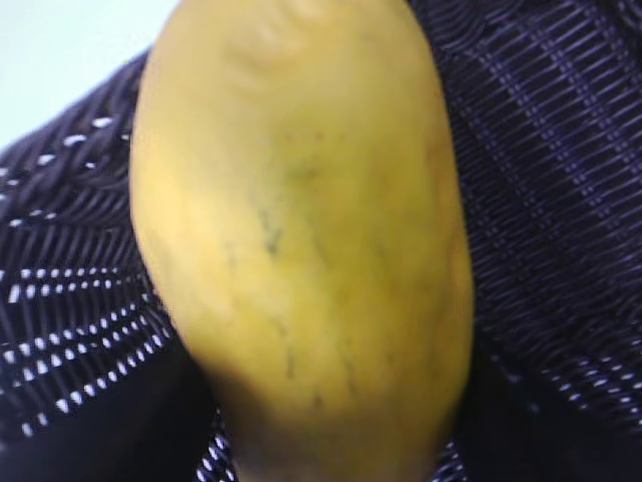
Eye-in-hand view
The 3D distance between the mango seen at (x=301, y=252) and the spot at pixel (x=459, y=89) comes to 146mm.
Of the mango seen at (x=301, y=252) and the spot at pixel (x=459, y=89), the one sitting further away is the spot at pixel (x=459, y=89).
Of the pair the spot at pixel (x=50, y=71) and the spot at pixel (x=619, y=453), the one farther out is the spot at pixel (x=50, y=71).
